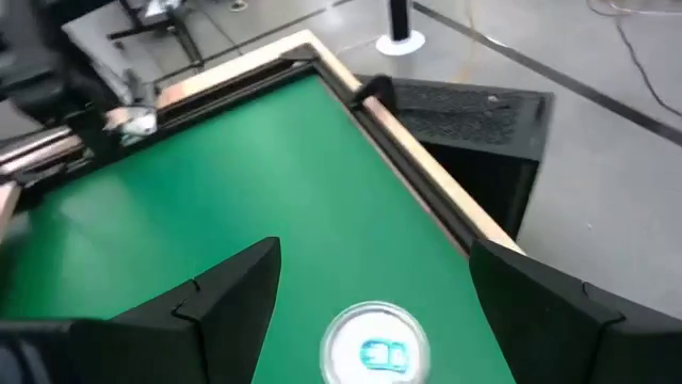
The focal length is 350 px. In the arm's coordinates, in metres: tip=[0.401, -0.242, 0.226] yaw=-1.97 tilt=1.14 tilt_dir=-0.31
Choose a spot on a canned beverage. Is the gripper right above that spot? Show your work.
Canned beverage: at (375, 341)
Going straight down, the gripper lands at: (400, 350)
Error right in the image ≈ -0.012 m
Error up in the image ≈ 0.006 m
Image right, in the arm's axes = (cos(yaw), sin(yaw)) = (cos(-1.97), sin(-1.97)) = (-0.389, -0.921)
Image up, in the arm's axes = (-sin(yaw), cos(yaw)) = (0.921, -0.389)
Move = error right · image right + error up · image up = -0.012 · (-0.389, -0.921) + 0.006 · (0.921, -0.389) = (0.010, 0.009) m
Goal = tip + move = (0.401, -0.242) + (0.010, 0.009) = (0.411, -0.233) m
Distance to move = √(0.010² + 0.009²) = 0.013 m
Lined up (within 0.02 m)? 0.013 < 0.02, so yes
